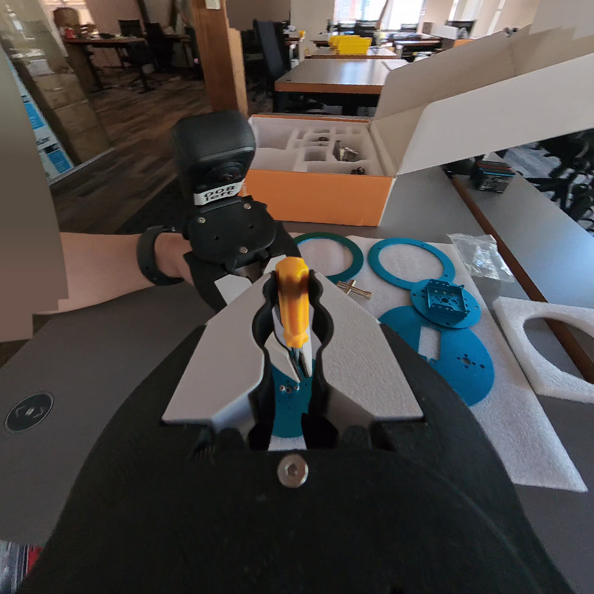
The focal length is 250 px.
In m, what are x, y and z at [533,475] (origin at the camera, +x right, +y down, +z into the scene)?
(0.181, 0.137, 0.191)

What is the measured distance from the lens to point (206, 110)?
401.1cm

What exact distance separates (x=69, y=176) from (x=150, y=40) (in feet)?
15.978

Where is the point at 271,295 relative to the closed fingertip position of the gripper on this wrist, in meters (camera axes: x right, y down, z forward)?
(-0.011, 0.012, -0.031)

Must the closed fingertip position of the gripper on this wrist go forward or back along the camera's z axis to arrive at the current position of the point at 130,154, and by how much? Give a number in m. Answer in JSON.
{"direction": "forward", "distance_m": 2.546}

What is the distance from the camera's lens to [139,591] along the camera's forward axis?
3.7 centimetres

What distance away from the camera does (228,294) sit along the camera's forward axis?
19.4cm

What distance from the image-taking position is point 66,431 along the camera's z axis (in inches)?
8.33

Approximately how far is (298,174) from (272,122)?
12.83 inches

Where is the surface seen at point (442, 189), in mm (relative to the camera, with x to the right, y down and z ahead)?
(314, -232, 538)

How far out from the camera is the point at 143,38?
445.3 cm

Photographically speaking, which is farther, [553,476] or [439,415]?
[553,476]

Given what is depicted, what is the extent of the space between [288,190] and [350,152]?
0.180 m

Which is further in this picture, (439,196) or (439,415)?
(439,196)

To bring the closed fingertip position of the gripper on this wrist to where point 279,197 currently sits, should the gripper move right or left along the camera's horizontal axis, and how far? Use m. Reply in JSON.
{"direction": "left", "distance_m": 0.027}

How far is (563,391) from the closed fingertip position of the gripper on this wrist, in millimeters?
273

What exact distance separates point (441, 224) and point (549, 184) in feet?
6.774

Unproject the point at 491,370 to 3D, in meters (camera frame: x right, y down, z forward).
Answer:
(0.194, 0.073, 0.249)

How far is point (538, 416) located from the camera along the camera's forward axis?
21.9cm

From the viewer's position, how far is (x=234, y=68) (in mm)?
2063

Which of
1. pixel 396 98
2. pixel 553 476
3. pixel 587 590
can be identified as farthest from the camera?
pixel 396 98

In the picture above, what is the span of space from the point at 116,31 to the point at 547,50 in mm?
7683

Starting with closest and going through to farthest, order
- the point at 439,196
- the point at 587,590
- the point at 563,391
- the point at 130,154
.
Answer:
1. the point at 587,590
2. the point at 563,391
3. the point at 439,196
4. the point at 130,154

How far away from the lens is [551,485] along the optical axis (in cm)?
18.7

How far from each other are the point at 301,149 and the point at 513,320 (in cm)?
44.6

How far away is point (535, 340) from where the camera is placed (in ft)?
0.917

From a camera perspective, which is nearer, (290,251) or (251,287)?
(251,287)
